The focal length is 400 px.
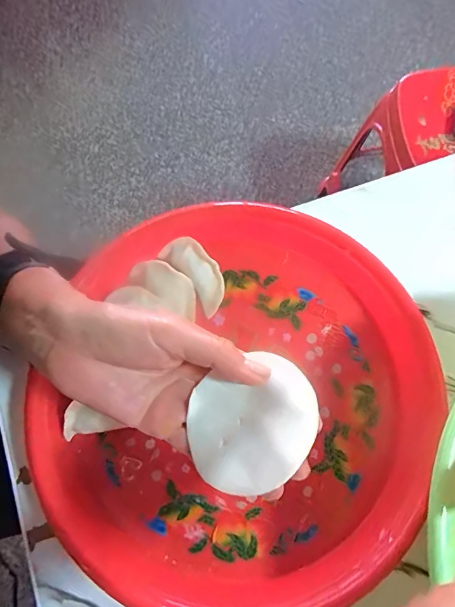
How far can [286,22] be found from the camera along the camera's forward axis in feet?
4.228

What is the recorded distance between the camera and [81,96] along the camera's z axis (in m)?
1.183

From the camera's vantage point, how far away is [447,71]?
76.2 centimetres

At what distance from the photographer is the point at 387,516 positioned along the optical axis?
0.993 ft

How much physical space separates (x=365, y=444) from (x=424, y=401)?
58mm

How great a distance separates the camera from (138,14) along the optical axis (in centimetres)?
126.9

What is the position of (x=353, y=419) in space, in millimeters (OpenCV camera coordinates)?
(104, 96, 334)

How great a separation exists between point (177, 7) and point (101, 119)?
18.69 inches

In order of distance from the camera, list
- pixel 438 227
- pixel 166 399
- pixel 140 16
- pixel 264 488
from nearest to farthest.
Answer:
pixel 264 488, pixel 166 399, pixel 438 227, pixel 140 16

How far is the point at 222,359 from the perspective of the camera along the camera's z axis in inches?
8.72

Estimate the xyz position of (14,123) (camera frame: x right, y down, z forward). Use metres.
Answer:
(-0.603, -0.510, 1.145)

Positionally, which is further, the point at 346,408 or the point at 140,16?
the point at 140,16

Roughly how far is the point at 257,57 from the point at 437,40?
0.610 metres

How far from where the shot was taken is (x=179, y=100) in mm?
1190

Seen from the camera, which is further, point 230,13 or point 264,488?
point 230,13

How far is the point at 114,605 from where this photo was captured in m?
0.301

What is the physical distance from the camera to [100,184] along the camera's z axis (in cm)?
111.8

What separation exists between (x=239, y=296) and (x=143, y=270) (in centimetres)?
8.7

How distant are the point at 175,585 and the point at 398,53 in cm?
151.0

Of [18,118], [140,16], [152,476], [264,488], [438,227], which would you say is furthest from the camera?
[140,16]

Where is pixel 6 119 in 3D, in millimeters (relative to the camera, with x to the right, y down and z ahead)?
(-628, -522, 1144)

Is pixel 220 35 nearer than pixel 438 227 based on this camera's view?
No

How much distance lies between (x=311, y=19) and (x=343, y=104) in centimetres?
33.7
